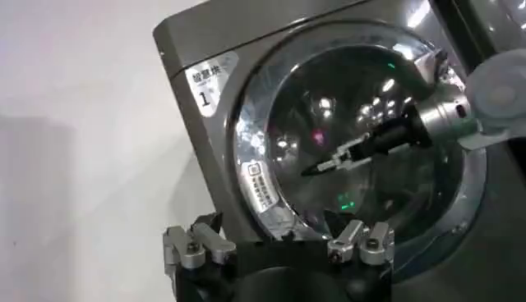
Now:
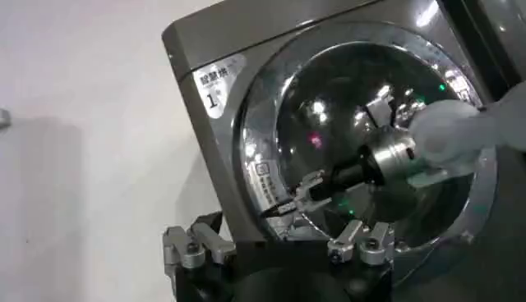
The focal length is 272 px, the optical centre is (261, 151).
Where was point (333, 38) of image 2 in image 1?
[326, 37]
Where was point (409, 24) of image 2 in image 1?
[402, 23]
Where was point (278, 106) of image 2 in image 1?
[271, 104]
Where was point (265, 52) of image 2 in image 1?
[258, 50]
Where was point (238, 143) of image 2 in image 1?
[232, 143]
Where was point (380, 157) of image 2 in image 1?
moved
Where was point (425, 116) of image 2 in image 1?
moved
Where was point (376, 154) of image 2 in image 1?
moved
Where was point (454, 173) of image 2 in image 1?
moved
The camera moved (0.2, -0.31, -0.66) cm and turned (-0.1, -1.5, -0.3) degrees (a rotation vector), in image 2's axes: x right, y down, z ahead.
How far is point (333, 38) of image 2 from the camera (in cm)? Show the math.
In image 1: (326, 37)
Lens distortion: small
Without the rotation = (326, 37) rotated by (0.1, 1.5, 0.3) degrees = (334, 36)
Shift in y = 36 - 38 = -2 px, too small to triangulate
Depth ~ 60.9 cm
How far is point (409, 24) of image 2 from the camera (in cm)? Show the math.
In image 1: (402, 23)
Lens distortion: small
Without the rotation = (402, 23) rotated by (0.1, 1.5, 0.3) degrees = (412, 21)
Shift in x = 412 - 409 = 3 px, too small to triangulate
Depth ~ 65.1 cm
